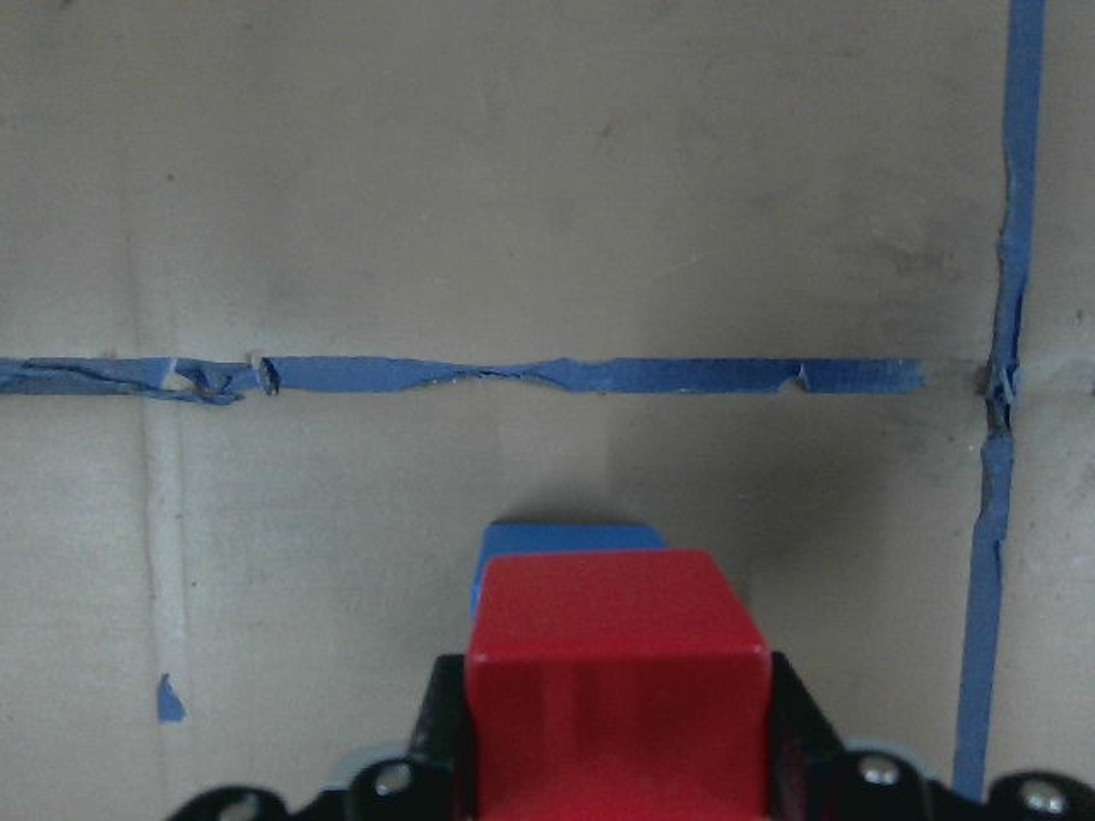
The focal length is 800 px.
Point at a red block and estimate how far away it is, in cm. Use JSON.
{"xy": [621, 666], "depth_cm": 12.7}
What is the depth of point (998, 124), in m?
0.216
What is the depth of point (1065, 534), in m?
0.233
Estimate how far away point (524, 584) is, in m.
0.155
